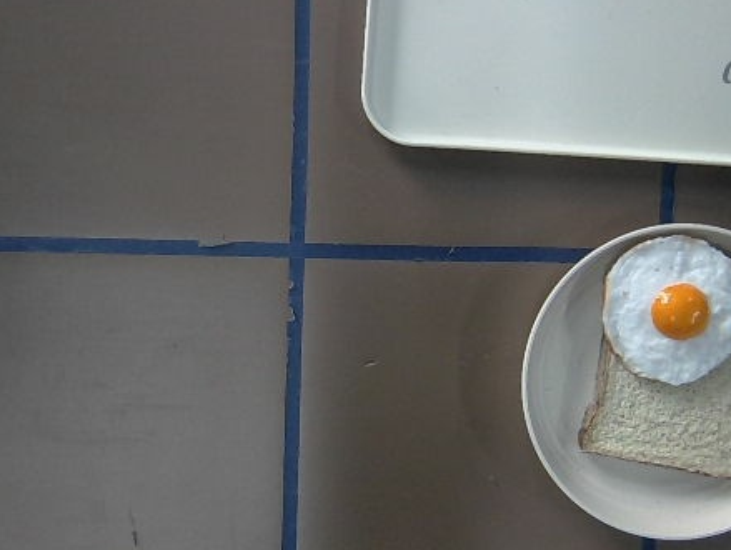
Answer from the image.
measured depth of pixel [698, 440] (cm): 51
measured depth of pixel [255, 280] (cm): 51
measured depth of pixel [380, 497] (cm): 51
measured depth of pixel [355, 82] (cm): 51
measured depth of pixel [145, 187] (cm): 50
